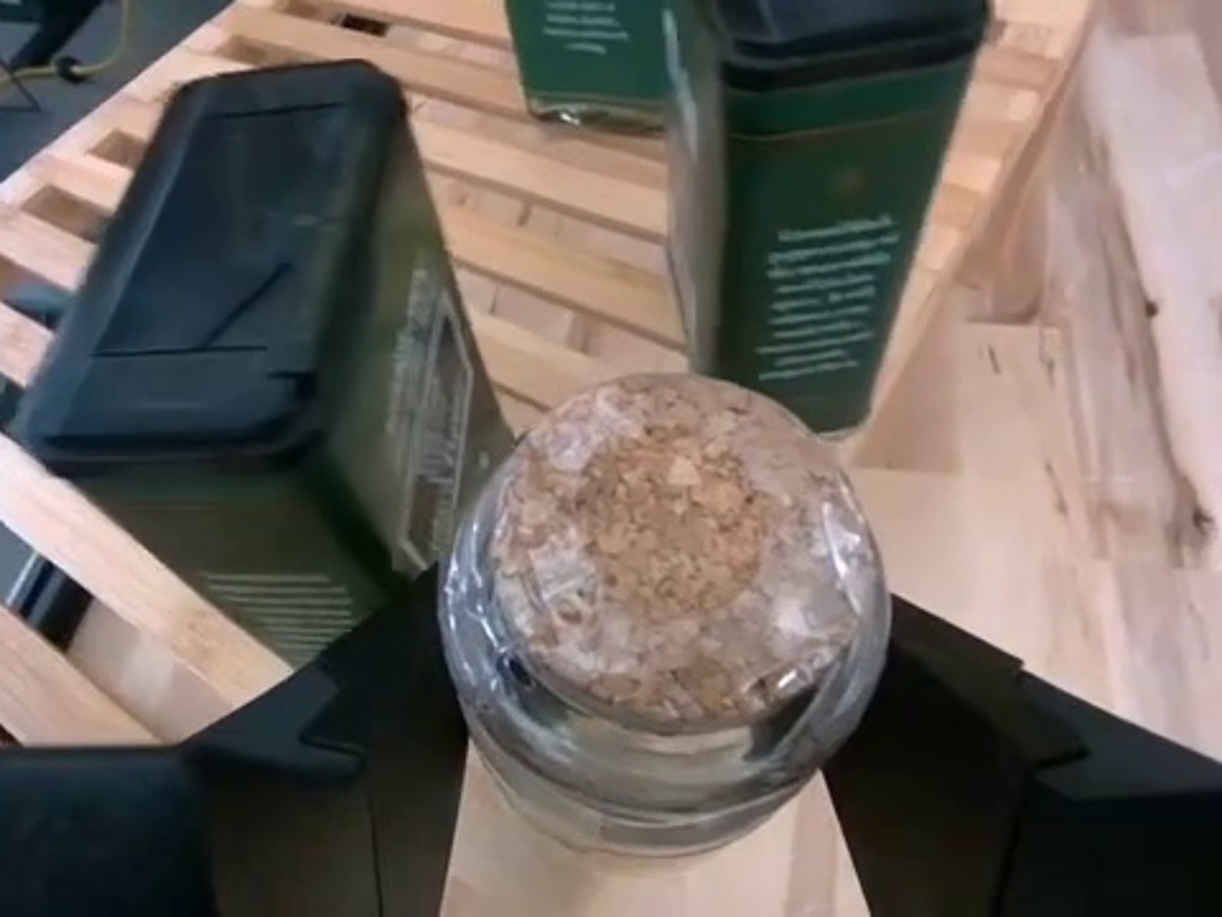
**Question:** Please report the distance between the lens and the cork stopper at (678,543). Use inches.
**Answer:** Approx. 2.8 inches

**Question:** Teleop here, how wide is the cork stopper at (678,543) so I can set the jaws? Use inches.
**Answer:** Approx. 1.2 inches

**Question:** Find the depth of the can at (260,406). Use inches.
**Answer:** Approx. 3.0 inches

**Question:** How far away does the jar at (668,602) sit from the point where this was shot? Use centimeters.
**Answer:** Approx. 6.9 centimeters

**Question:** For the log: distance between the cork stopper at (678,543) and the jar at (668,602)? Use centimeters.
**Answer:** Approx. 0.6 centimeters

